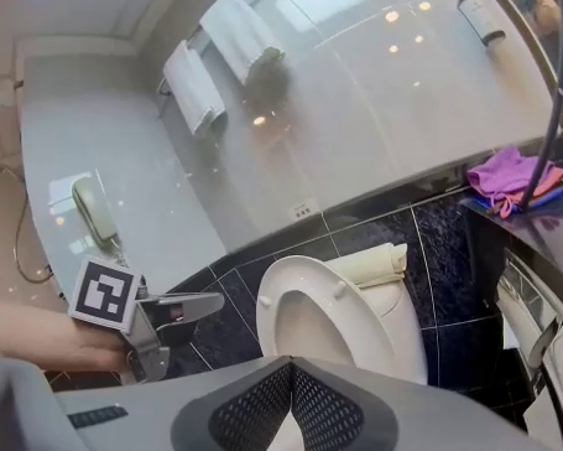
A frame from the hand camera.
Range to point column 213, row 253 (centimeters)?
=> 75 cm
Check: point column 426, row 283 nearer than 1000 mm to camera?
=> Yep
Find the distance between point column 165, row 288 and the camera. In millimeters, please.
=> 546 mm
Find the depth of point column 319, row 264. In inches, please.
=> 14 in
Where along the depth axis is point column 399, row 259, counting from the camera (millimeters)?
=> 391 mm
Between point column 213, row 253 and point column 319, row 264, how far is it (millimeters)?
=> 523 mm
